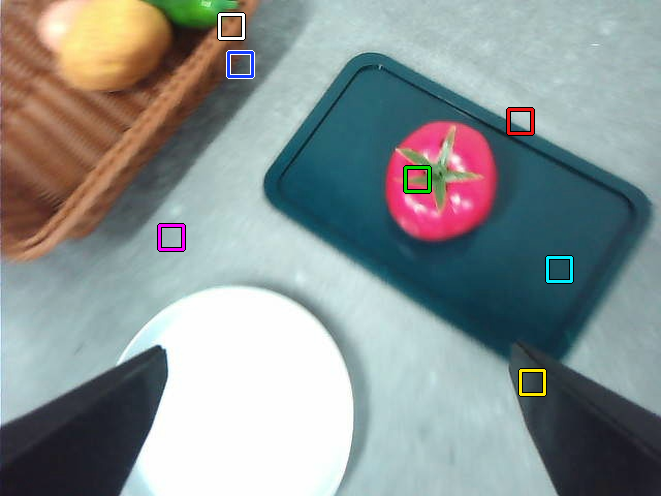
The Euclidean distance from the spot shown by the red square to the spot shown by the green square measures 5.2 in.
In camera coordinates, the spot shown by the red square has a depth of 14.6 in.
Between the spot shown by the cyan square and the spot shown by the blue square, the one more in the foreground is the spot shown by the cyan square.
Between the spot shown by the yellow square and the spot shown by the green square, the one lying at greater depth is the spot shown by the green square.
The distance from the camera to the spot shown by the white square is 13.7 in.
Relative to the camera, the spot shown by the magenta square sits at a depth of 15.2 in.
